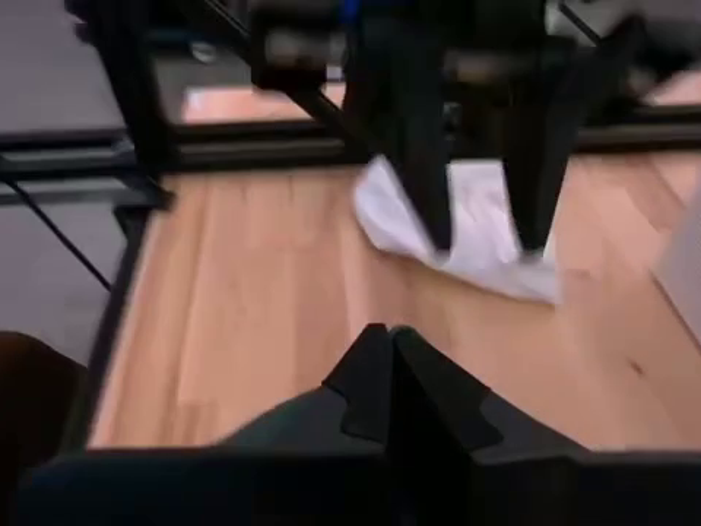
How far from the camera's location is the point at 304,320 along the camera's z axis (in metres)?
0.390

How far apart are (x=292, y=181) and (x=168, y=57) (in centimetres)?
213.5

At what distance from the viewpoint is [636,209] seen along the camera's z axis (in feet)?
1.592

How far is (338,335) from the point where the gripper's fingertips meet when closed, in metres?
0.275

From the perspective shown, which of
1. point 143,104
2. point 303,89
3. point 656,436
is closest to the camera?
point 303,89

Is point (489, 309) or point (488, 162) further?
point (488, 162)

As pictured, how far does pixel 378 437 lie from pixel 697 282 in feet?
1.332

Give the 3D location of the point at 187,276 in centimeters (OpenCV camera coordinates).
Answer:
(-14.5, 1.2, 42.1)

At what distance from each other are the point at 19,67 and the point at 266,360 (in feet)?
8.163

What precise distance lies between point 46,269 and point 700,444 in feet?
5.024

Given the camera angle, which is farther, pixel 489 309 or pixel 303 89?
pixel 489 309

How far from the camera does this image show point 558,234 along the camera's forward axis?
1.511 ft

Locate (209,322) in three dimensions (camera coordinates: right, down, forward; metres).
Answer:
(-0.116, 0.049, 0.388)

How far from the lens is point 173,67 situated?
219.3cm

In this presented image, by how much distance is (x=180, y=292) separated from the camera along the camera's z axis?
40.8 centimetres

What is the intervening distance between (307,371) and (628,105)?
264 millimetres

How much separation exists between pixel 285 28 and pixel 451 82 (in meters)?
0.070

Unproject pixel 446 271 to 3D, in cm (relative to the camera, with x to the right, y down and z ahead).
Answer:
(8.3, 0.7, 41.6)

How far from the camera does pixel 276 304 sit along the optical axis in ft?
1.313

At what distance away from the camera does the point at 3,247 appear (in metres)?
1.412

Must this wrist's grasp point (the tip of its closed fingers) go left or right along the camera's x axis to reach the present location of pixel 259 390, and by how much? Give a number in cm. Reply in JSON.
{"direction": "left", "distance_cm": 7.7}

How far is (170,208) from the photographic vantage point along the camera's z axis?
48.0cm

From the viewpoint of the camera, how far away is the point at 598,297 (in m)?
0.409

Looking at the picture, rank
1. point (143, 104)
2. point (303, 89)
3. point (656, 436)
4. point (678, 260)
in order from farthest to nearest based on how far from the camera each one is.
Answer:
point (143, 104) → point (678, 260) → point (656, 436) → point (303, 89)

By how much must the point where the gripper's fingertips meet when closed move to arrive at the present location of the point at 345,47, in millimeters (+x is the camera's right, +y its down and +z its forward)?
(-12, -102, 73)

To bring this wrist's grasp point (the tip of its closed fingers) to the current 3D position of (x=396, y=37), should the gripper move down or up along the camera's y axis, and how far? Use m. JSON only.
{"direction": "up", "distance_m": 0.100}
